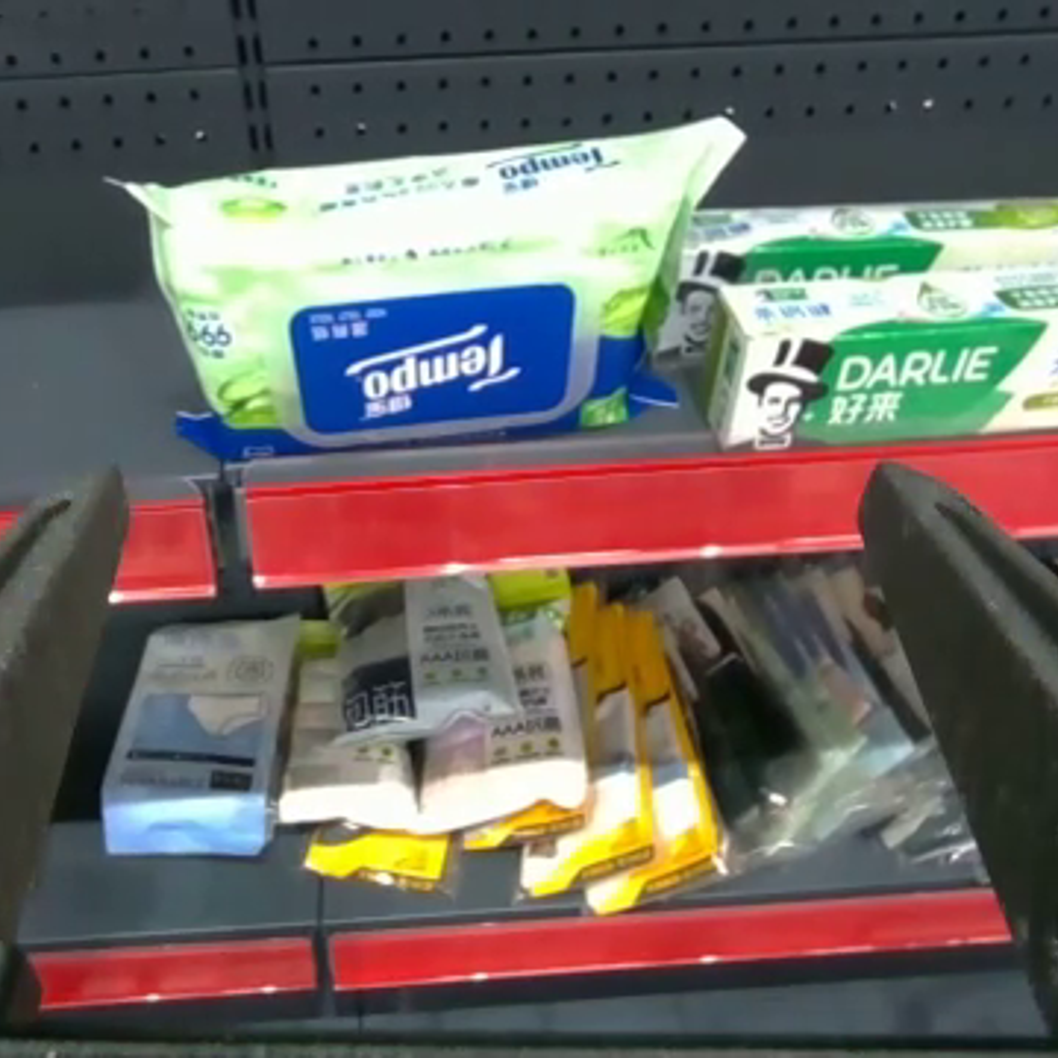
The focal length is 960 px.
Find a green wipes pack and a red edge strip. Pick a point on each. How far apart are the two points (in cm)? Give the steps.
Green wipes pack: pixel (412, 304), depth: about 32.5 cm
Red edge strip: pixel (480, 953), depth: about 74.4 cm
Offset across the image: about 41.1 cm
Depth offset = 74.4 - 32.5 = 41.9 cm
Straight-line distance = sqrt(offset across the image^2 + depth offset^2) = sqrt(41.1^2 + 41.9^2) = 58.7 cm
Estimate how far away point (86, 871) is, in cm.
71.4
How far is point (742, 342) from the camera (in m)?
0.36
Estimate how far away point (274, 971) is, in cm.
71.5
